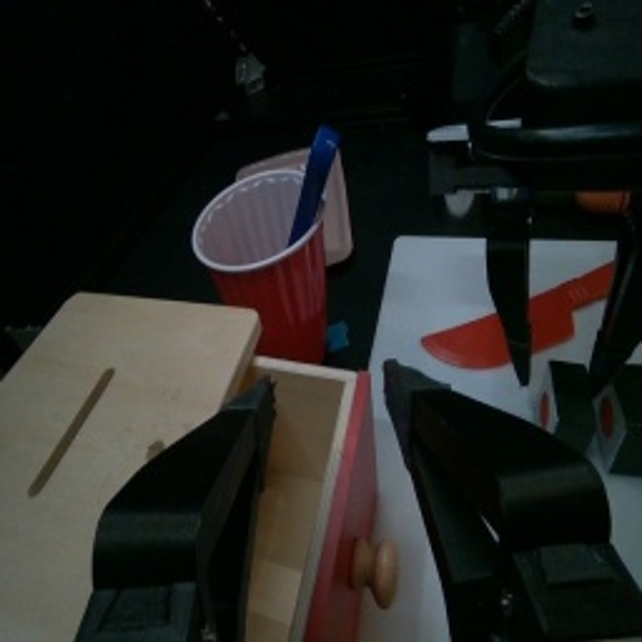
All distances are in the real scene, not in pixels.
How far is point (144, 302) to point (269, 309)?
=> 7.7 centimeters
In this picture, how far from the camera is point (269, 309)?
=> 25.3 centimeters
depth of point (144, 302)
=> 23.5 centimeters
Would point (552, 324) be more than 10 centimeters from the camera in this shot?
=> yes
